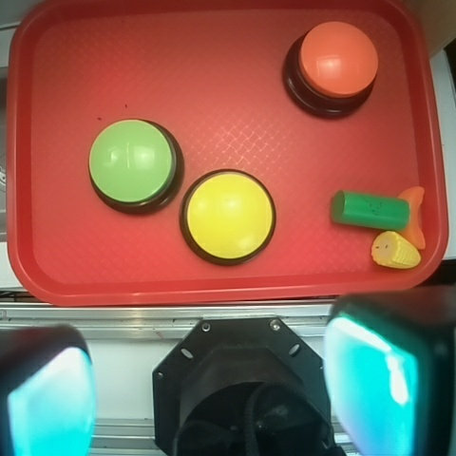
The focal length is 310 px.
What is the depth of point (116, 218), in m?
0.29
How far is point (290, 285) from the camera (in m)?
0.28
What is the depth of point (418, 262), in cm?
28.3
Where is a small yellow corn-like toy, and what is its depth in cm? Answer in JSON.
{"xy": [395, 252], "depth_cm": 27.3}
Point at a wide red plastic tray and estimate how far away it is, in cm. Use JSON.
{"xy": [218, 275], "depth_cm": 29.3}
